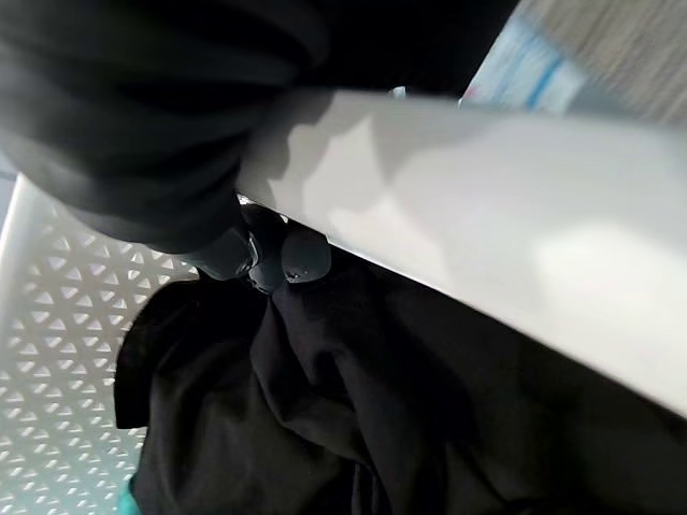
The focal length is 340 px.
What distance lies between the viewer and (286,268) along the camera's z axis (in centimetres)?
9.2

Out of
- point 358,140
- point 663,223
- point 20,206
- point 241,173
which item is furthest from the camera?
point 20,206

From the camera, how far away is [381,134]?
0.07 meters

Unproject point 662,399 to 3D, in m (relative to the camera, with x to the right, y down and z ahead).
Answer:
(0.045, 0.020, 0.049)

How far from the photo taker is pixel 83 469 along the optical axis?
17.2 cm

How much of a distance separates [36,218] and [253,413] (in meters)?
0.12

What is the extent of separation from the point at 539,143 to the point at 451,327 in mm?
60

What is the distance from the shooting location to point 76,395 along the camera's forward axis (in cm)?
16.2

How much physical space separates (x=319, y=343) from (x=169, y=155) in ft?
0.22

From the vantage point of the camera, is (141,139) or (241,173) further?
(241,173)

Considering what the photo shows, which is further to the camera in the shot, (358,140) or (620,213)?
(358,140)

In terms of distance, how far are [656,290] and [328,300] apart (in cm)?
7.2

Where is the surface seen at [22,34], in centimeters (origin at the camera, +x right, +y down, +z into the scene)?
(-4.1, -2.8, 4.1)

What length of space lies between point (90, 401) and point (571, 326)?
211mm

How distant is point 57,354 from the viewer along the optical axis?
0.15 m

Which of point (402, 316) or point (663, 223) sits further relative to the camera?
point (402, 316)

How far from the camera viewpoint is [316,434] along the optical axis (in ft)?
0.33

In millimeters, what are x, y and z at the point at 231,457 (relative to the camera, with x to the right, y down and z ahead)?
(-39, 70, 114)

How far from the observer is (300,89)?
7.4 centimetres

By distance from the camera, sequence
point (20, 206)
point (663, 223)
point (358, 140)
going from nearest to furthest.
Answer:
point (663, 223)
point (358, 140)
point (20, 206)

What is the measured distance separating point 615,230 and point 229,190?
0.08 m

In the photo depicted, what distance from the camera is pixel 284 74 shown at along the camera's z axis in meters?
0.07

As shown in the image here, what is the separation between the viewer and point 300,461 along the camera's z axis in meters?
0.10
